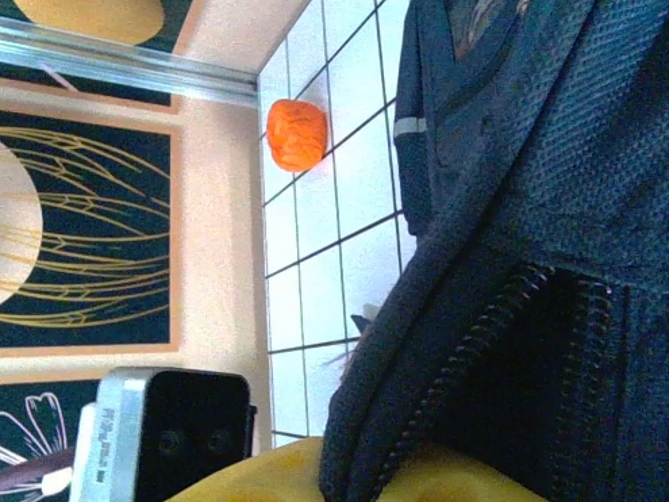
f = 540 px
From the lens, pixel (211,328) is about 75.4 cm away.
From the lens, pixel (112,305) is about 70.4 cm away.
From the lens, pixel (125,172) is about 75.0 cm away.
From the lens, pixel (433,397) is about 6.8 cm away.
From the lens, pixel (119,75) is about 76.0 cm away.
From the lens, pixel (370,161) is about 50.0 cm away.
